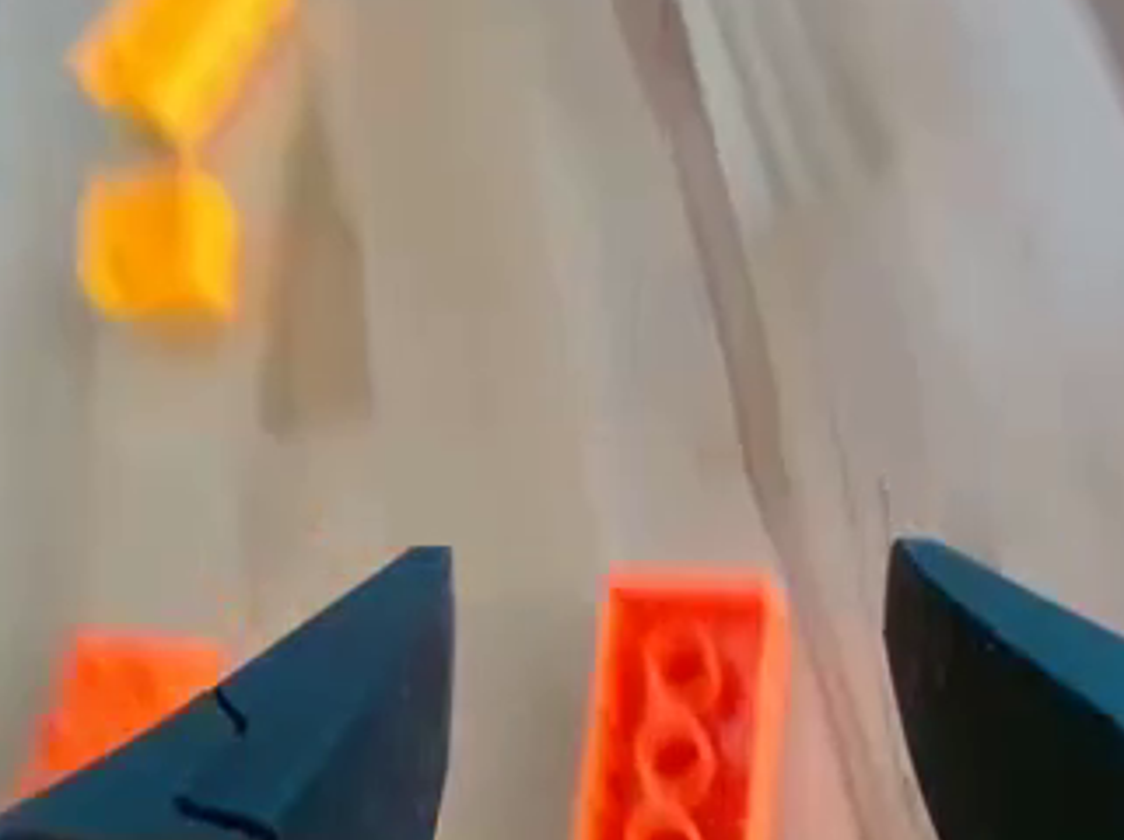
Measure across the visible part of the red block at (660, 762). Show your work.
Real size ~ 3.4 cm
Edge pixels: (586, 756), (778, 773)
Size in pixels = sqrt((778 - 586)**2 + (773 - 756)**2) = 193 px
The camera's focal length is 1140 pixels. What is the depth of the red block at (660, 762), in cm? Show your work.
Distance from the camera = focal length * real size / size in pixels = 1140 * 3.4 / 193 = 20.1 cm
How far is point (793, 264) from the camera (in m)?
0.25
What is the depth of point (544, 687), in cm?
23.4
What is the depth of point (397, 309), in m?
0.28
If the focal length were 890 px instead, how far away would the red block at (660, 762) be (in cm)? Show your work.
Distance from the camera = focal length * real size / size in pixels = 890 * 3.4 / 193 = 15.7 cm
